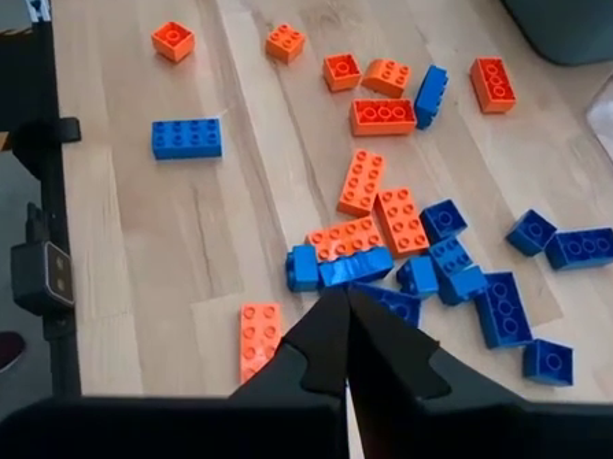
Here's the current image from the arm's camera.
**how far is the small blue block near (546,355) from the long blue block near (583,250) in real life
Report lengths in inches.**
4.4 inches.

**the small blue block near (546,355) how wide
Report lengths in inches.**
1.5 inches.

